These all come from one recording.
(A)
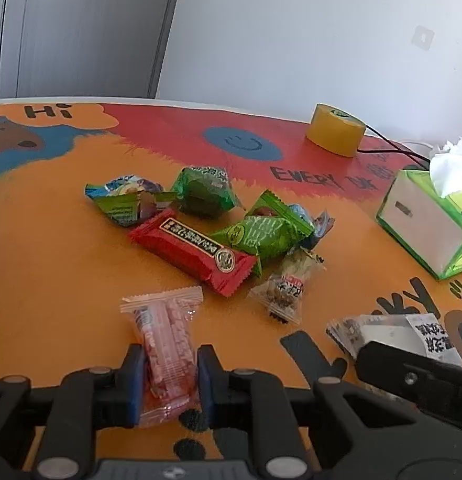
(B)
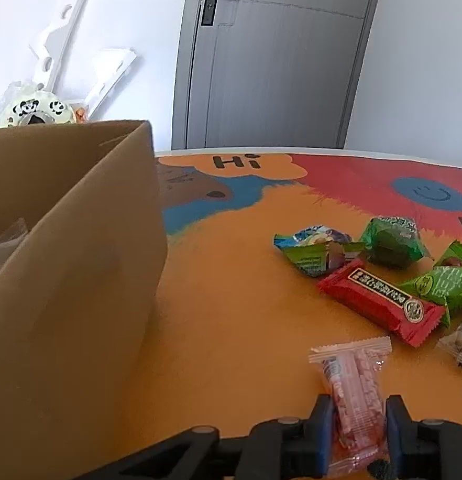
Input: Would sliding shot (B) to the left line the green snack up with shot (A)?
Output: yes
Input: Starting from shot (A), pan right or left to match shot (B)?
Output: left
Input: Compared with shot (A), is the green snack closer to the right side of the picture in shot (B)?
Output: yes
